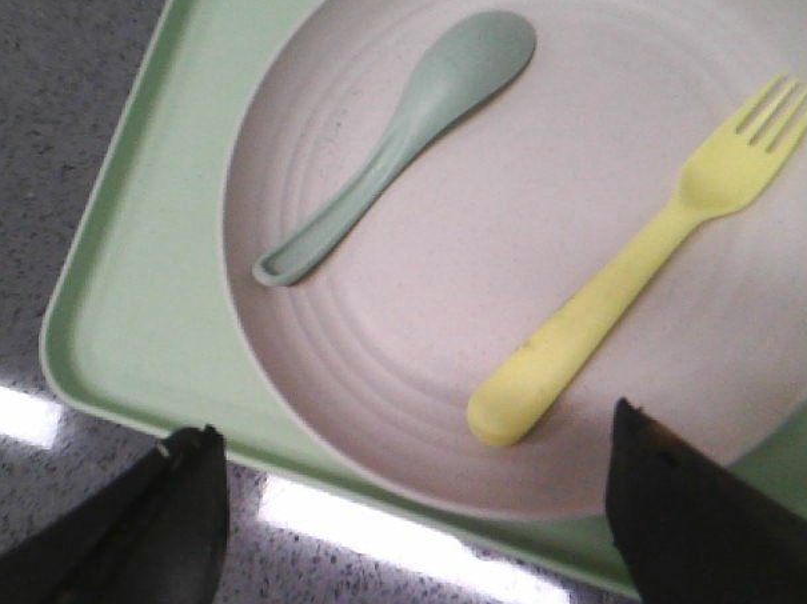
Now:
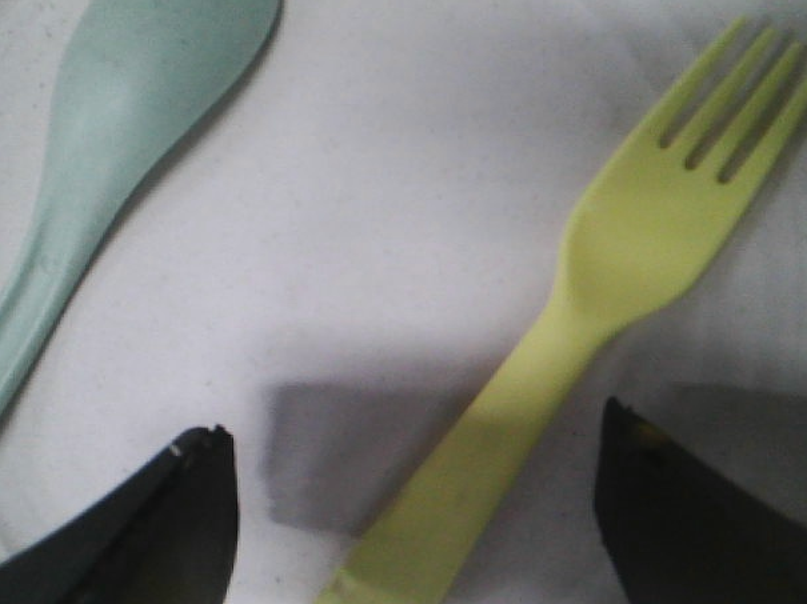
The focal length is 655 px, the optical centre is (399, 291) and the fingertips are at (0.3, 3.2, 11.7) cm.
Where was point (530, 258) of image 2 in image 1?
[658, 185]
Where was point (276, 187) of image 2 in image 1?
[515, 140]
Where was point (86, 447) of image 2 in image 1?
[377, 270]
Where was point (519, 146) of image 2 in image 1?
[658, 130]
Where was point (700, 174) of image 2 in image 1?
[757, 148]
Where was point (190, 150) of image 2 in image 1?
[472, 116]
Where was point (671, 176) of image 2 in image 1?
[741, 148]
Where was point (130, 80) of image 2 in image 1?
[456, 74]
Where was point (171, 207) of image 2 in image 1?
[454, 145]
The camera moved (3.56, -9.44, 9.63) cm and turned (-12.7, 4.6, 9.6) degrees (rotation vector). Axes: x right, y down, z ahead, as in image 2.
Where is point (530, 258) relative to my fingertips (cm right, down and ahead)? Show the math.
In image 1: (658, 185)
Lens distortion: small
Without the rotation = (658, 185) rotated by (12.7, -4.6, -9.6) degrees = (580, -7)
Shift in y = -7 - 258 = -265 px
Pixels from centre = -7 - 291 = -298 px
Depth = (focal length * move down - pixels from centre * move ahead) / shift = (655 * (-9.44) - (-298) * 9.63) / (-265) = (-6183.2 - (-2869.74)) / (-265) = -3313.46 / (-265) = 12.5 cm
Right of the camera = (x - centre x) * depth / focal length = (530 - 399) * 12.5 / 655 = 2.5 cm
Down from the camera = (y - centre y) * depth / focal length = (258 - 291) * 12.5 / 655 = -0.6 cm
From the fingertips = (right, down, depth) - fingertips = (2.5, -0.6, 12.5) - (0.3, 3.2, 11.7) = (2.2, -3.8, 0.8) cm
Would closing now pinch that exact spot? no
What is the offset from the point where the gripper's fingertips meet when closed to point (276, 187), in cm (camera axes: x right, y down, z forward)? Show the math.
In image 1: (515, 140)
Lens distortion: small
Without the rotation = (515, 140) rotated by (12.7, -4.6, -9.6) degrees = (427, -36)
Shift in y = -36 - 187 = -223 px
Pixels from centre = -36 - 291 = -327 px
Depth = (focal length * move down - pixels from centre * move ahead) / shift = (655 * (-9.44) - (-327) * 9.63) / (-223) = (-6183.2 - (-3149.01)) / (-223) = -3034.19 / (-223) = 13.6 cm
Right of the camera = (x - centre x) * depth / focal length = (276 - 399) * 13.6 / 655 = -2.6 cm
Down from the camera = (y - centre y) * depth / focal length = (187 - 291) * 13.6 / 655 = -2.2 cm
From the fingertips = (right, down, depth) - fingertips = (-2.6, -2.2, 13.6) - (0.3, 3.2, 11.7) = (-2.9, -5.4, 1.9) cm
Would closing now pinch that exact spot? no
